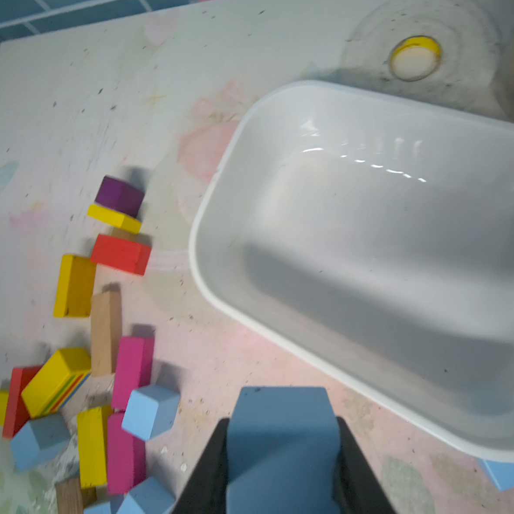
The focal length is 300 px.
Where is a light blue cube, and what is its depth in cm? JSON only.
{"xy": [150, 496], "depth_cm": 24.6}
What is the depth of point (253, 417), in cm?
7.8
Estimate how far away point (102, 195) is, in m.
0.307
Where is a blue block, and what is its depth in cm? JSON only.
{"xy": [153, 401], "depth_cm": 24.6}
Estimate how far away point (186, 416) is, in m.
0.266
